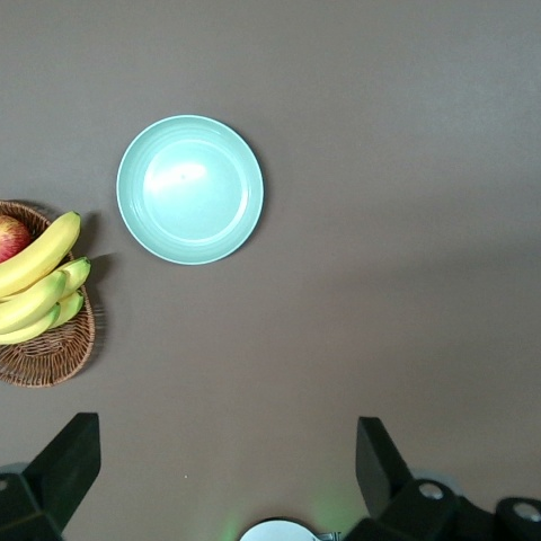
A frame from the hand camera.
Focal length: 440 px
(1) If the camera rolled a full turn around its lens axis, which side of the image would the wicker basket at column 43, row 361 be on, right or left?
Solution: Left
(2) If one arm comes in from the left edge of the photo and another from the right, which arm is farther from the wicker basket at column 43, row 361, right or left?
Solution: Right
